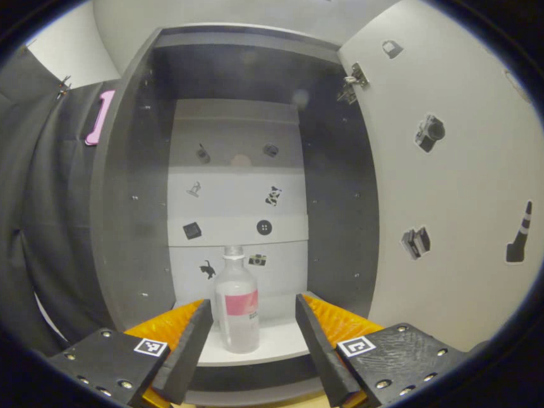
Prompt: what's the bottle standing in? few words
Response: An open grey cabinet

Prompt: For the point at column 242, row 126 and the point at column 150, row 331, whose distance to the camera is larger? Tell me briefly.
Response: I'd go with the point at column 242, row 126.

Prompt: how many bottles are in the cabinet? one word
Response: One

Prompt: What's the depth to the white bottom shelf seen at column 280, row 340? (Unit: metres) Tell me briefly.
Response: It's about 0.280 m away.

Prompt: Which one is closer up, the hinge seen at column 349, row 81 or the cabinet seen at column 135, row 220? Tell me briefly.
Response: The cabinet, it seems.

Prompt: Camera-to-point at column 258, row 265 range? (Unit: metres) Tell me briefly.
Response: Estimated at 0.514 m.

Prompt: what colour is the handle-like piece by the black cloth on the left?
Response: It's pink.

